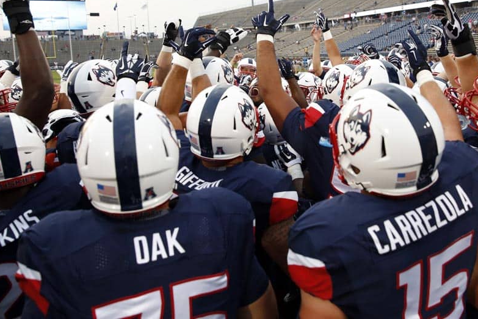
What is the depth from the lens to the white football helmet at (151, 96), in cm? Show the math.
Opposite edges: (159, 86), (153, 106)
Real span parallel to the image plane ≈ 23.5 cm
Span in pixels = √((159 - 153)² + (106 - 86)²) = 21 px
Focal length ≈ 400 px
Distance = focal length × real span / span in pixels = 400 × 23.5 / 21 = 447.6 cm
